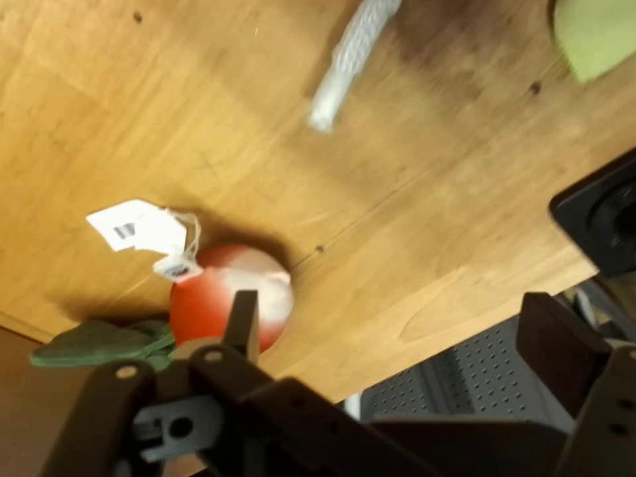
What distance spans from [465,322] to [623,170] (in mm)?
155

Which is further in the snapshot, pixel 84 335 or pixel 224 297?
pixel 84 335

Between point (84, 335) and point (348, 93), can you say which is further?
point (84, 335)

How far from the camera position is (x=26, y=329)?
1.273ft

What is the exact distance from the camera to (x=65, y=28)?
0.231m

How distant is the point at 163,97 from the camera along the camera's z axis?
0.836 ft

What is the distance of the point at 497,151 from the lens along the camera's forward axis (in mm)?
276

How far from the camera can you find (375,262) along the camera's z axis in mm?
337

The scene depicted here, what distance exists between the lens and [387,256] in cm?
33.2

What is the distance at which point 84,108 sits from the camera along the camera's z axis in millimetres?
259

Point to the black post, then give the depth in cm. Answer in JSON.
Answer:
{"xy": [635, 198], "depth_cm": 28.3}

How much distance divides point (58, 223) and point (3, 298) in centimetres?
10.2

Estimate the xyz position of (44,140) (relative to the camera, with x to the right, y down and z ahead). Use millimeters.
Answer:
(-157, -56, 272)

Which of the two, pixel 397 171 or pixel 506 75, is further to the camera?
pixel 397 171

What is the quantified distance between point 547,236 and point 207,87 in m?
0.229

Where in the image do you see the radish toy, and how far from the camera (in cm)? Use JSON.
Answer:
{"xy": [269, 298], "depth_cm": 28.9}

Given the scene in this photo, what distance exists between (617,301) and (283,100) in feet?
4.831

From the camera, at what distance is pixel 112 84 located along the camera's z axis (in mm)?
250

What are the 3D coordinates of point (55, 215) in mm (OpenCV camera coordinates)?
(-171, -15, 309)
